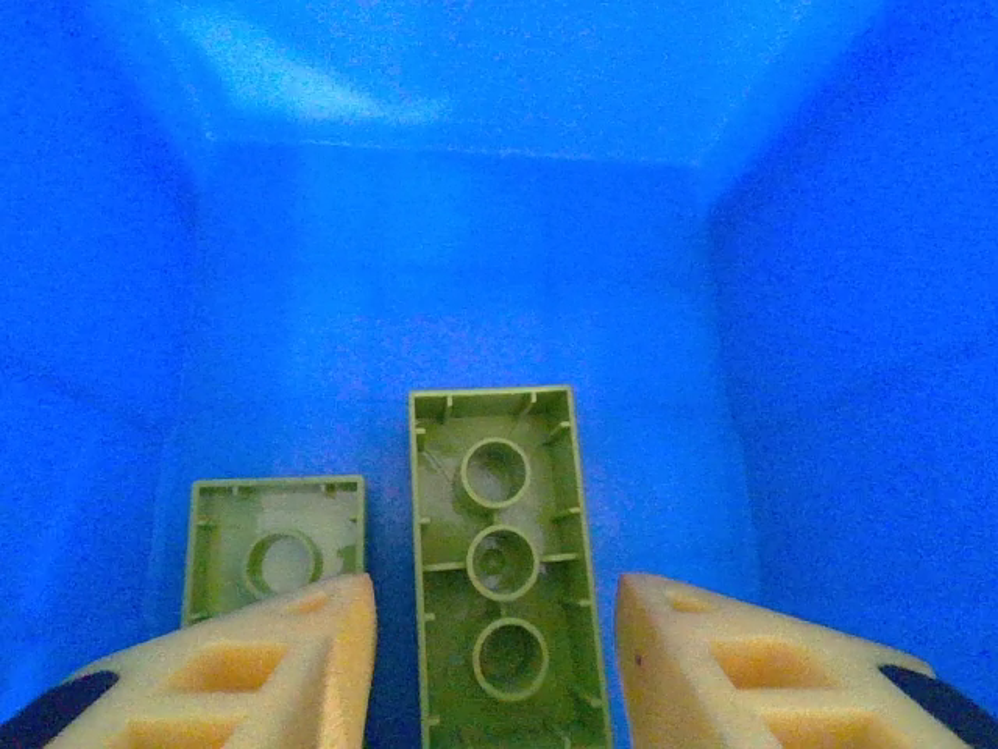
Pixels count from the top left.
Is the smaller green lego located at (273,546) to the left of the tool center point of the end effector? (Y/N) Y
If the robot picked up the smaller green lego located at (273,546), would it need to carry it left or right to reach the long green lego located at (496,546)? Right
